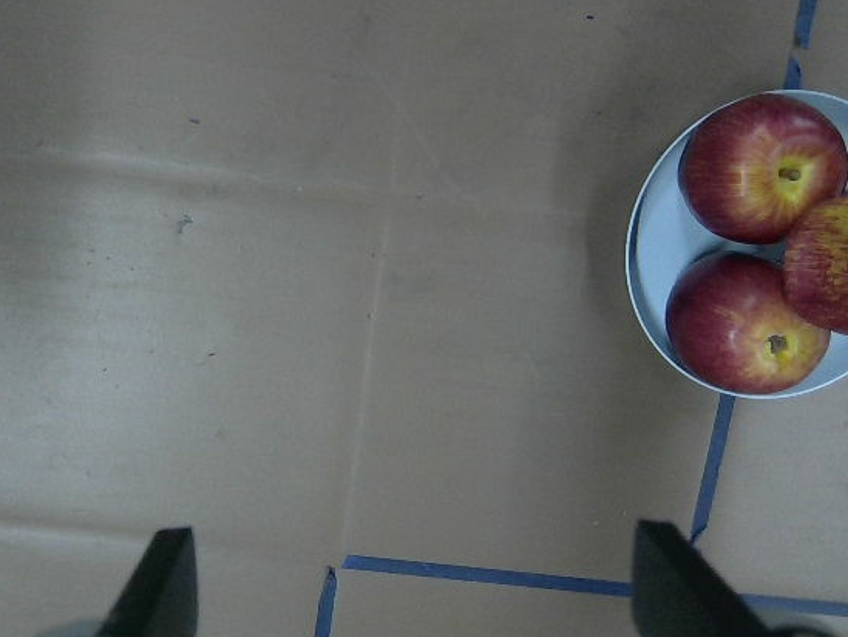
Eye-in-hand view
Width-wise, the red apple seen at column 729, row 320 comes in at 80 mm.
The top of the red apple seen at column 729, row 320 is 76 mm above the table.
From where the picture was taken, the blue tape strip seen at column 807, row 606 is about 479 mm away.
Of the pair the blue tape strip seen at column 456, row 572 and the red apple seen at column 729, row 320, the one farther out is the blue tape strip.
